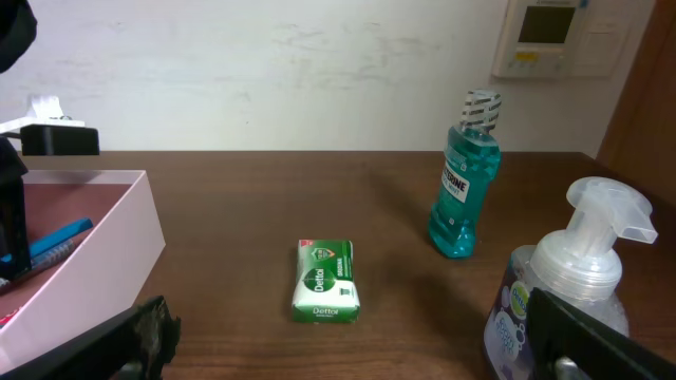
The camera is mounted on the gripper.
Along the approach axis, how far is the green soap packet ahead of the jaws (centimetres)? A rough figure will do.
15

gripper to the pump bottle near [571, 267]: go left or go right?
right

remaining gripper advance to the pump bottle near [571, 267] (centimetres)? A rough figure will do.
9

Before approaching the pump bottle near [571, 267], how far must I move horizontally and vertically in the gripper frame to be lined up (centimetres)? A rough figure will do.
right by 13, down by 5

